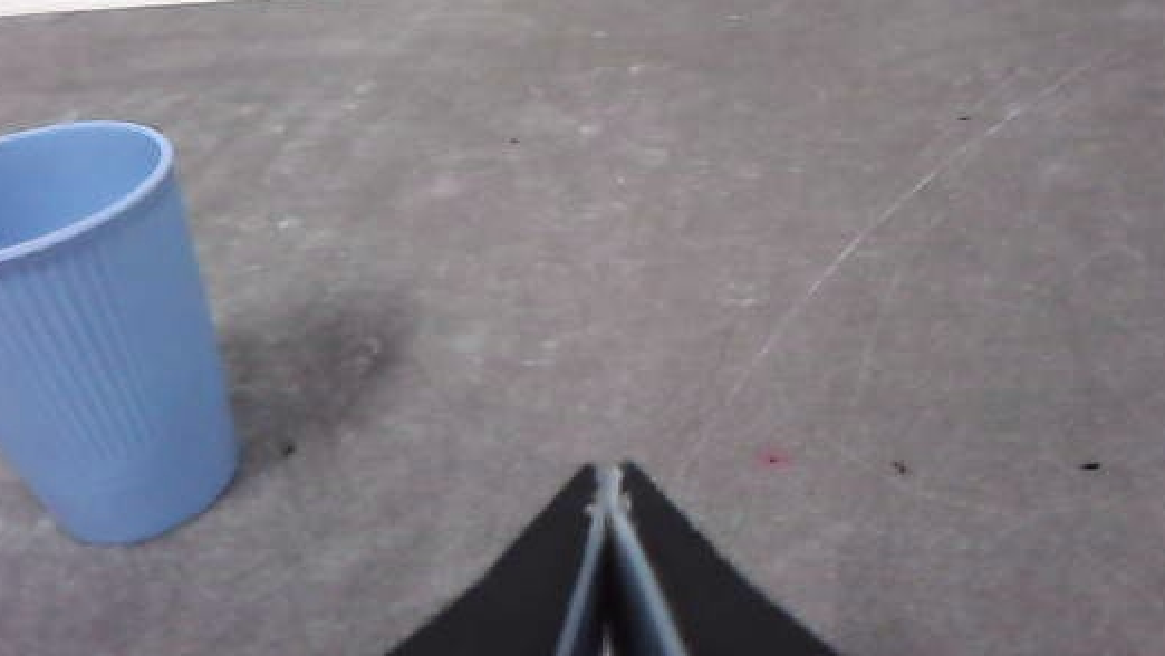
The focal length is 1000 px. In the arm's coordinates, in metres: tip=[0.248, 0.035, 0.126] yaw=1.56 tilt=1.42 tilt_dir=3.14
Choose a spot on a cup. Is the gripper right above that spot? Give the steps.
Cup: at (39, 275)
Going straight down, the gripper lands: below the image
Error right in the image ~ -0.137 m
Error up in the image ~ 0.111 m
Image right, in the arm's axes = (cos(yaw), sin(yaw)) = (cos(1.56), sin(1.56)) = (0.011, 1.000)
Image up, in the arm's axes = (-sin(yaw), cos(yaw)) = (-1.000, 0.011)
Move = error right * image right + error up * image up = -0.137 * (0.011, 1.000) + 0.111 * (-1.000, 0.011) = (-0.113, -0.136) m
Target = tip + move = (0.248, 0.035) + (-0.113, -0.136) = (0.135, -0.101) m
Length of the move = sqrt((-0.113)**2 + (-0.136)**2) = 0.177 m
Lined up (within 0.02 m)? 0.177 >= 0.02, so no
